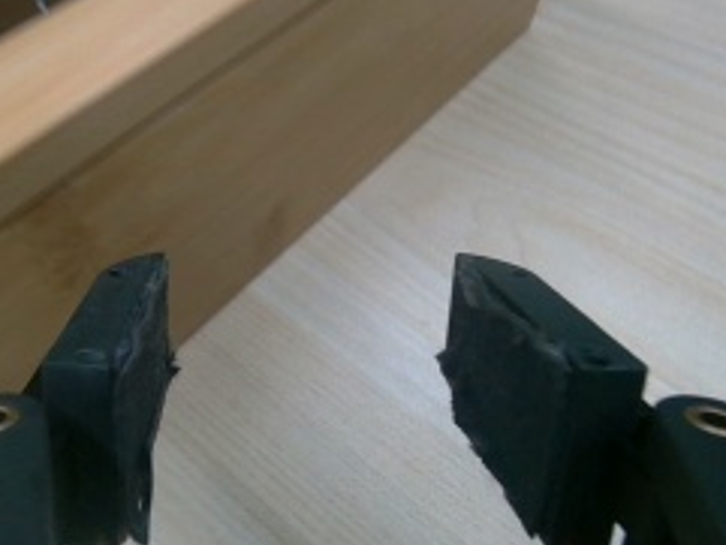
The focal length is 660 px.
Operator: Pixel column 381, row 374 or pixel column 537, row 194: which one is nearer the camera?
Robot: Pixel column 381, row 374.
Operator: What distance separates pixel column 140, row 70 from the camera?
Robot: 10.1 cm.
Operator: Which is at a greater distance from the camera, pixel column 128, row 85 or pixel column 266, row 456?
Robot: Pixel column 266, row 456.
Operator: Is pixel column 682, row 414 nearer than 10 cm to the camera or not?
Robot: Yes.
